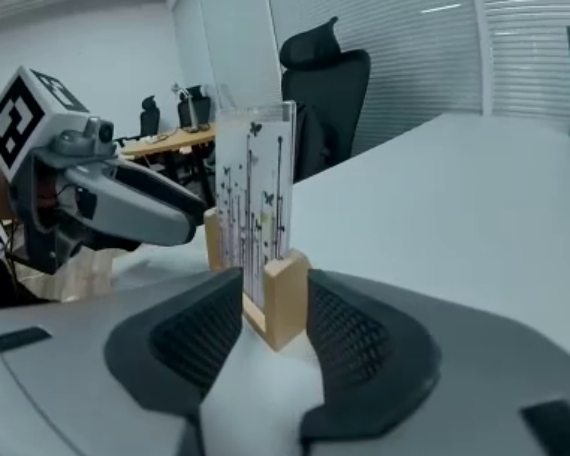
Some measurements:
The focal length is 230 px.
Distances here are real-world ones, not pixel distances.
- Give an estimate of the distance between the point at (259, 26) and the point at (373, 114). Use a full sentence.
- Between the point at (259, 26) and the point at (373, 114), the distance is 39.9 in.
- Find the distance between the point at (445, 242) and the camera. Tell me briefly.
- The depth of the point at (445, 242) is 7.9 in.
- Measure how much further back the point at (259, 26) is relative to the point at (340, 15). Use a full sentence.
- Along the optical axis, the point at (259, 26) lies beyond the point at (340, 15) by 14.9 in.
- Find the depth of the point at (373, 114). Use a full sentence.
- The point at (373, 114) appears at a camera distance of 34.9 in.
